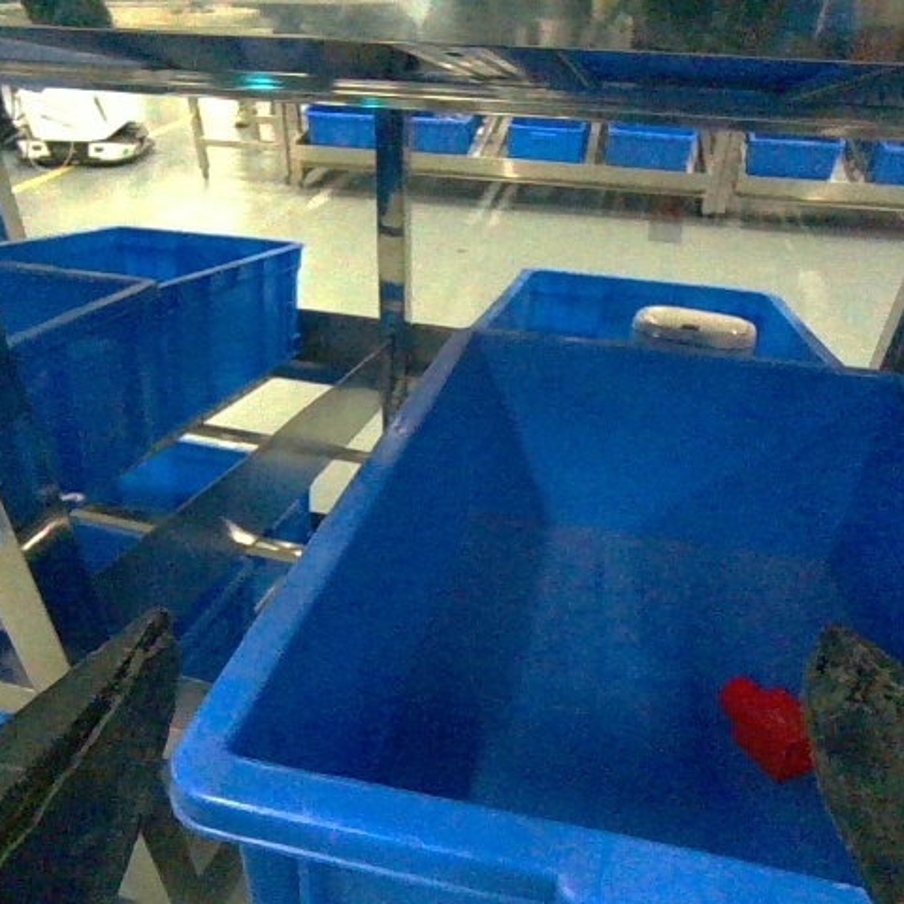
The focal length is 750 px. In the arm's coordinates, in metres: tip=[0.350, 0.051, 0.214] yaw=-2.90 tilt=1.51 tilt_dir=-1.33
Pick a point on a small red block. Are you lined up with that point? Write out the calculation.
Small red block: at (767, 726)
Going straight down, the gripper lands: below the picture
Error right in the picture: about 0.187 m
Error up in the picture: about 0.200 m
Picture right, in the arm's axes = (cos(yaw), sin(yaw)) = (cos(-2.90), sin(-2.90)) = (-0.971, -0.239)
Picture up, in the arm's axes = (-sin(yaw), cos(yaw)) = (0.239, -0.971)
Move = error right * picture right + error up * picture up = 0.187 * (-0.971, -0.239) + 0.200 * (0.239, -0.971) = (-0.134, -0.239) m
Target = tip + move = (0.350, 0.051) + (-0.134, -0.239) = (0.216, -0.188) m
Distance to move = sqrt((-0.134)^2 + (-0.239)^2) = 0.274 m
Lined up (within 0.02 m)? 0.274 >= 0.02, so no
